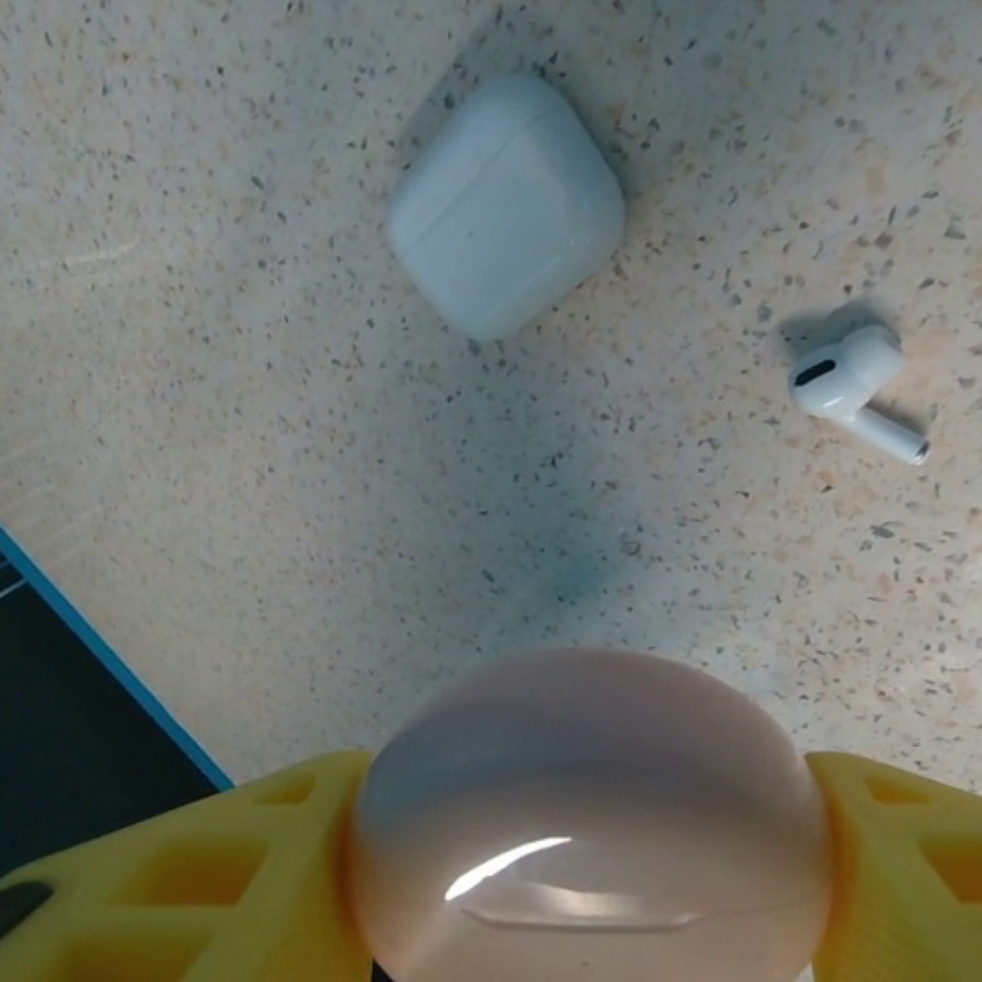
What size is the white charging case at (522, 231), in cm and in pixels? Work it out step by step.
Actual size ≈ 4.3 cm
Edge pixels: (441, 133), (570, 289)
Apparent size = √((570 - 441)² + (289 - 133)²) = 202 px
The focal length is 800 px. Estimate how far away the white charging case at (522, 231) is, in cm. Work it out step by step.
Depth = focal length × actual size / apparent size = 800 × 4.3 / 202 = 17.0 cm
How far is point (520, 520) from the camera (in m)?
0.25
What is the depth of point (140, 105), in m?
0.25
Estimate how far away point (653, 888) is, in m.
0.07
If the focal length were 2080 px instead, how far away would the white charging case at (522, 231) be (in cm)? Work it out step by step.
Depth = focal length × actual size / apparent size = 2080 × 4.3 / 202 = 44.3 cm
